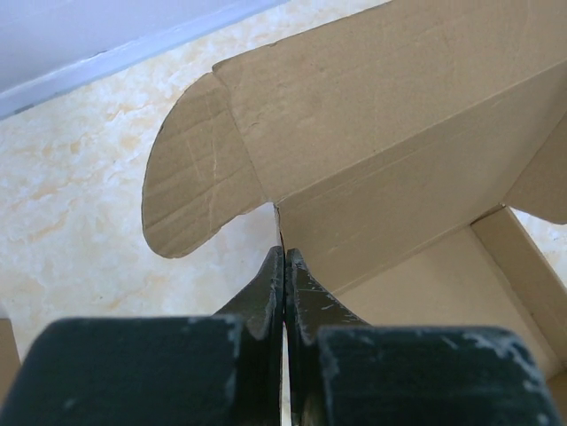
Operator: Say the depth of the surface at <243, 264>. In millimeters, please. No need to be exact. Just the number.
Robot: 409
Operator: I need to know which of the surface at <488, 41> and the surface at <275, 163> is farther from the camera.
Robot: surface at <488, 41>
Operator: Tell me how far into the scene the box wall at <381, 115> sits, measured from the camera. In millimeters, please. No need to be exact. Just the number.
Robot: 153
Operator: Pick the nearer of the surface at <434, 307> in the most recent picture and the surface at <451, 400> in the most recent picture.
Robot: surface at <451, 400> in the most recent picture
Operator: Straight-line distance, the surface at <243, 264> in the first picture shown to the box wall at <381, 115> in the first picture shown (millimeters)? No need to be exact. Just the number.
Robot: 292
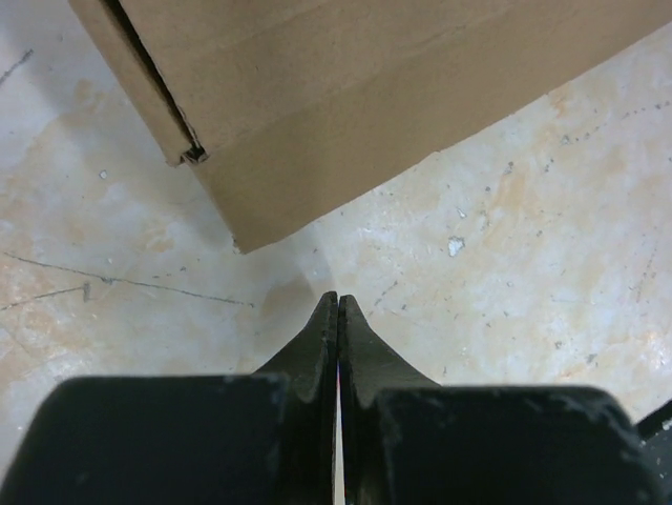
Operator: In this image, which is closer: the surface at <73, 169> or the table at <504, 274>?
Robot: surface at <73, 169>
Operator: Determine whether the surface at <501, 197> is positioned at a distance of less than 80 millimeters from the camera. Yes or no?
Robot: no
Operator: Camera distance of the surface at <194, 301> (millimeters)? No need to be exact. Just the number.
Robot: 151
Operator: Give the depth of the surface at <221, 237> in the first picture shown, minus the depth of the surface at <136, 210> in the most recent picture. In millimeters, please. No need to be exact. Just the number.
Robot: 281
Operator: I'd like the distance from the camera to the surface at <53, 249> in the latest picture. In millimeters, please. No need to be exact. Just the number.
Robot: 133
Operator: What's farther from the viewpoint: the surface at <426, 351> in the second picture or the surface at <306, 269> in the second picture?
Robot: surface at <426, 351> in the second picture
